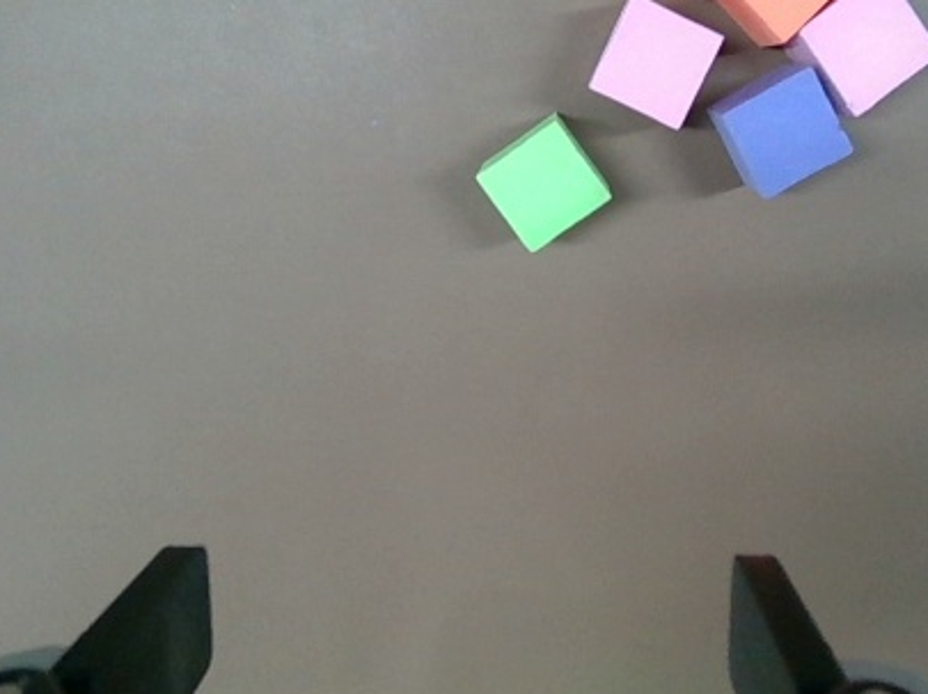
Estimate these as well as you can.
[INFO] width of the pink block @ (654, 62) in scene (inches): 2
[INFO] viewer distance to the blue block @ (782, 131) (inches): 21
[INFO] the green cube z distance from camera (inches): 21
